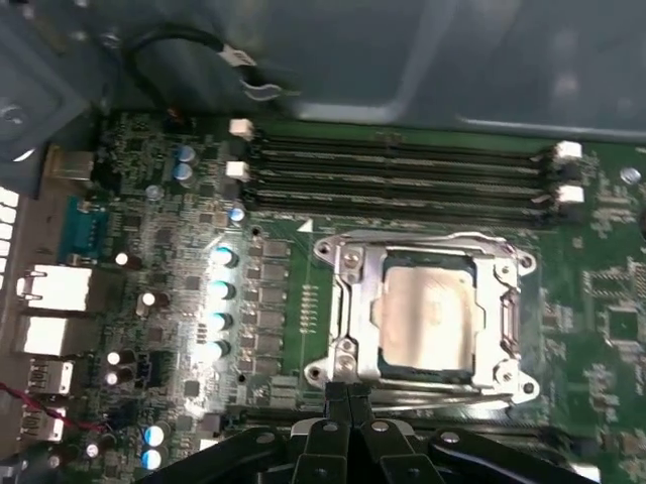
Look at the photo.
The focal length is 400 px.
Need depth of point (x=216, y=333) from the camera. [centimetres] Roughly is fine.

About 18 centimeters

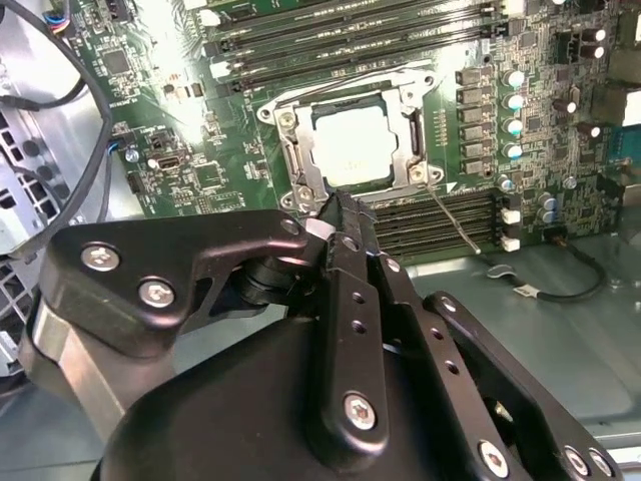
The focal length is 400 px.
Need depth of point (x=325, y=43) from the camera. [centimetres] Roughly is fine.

About 21 centimeters

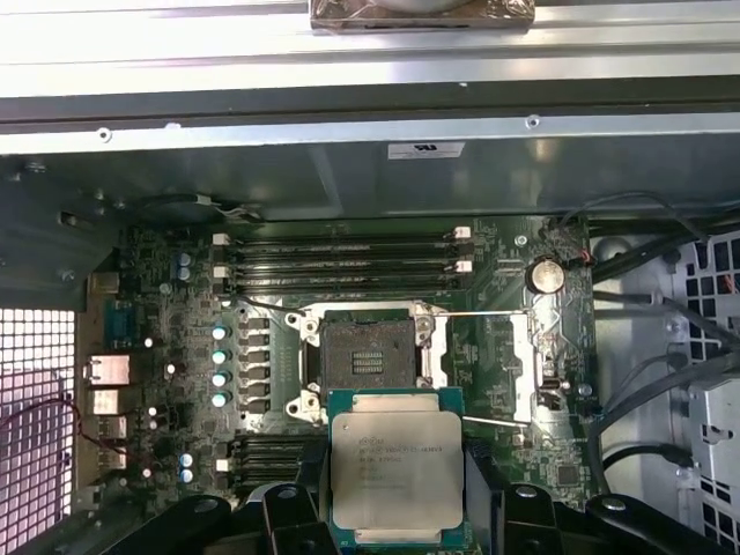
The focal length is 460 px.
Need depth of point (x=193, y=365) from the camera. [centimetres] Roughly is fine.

About 29 centimeters

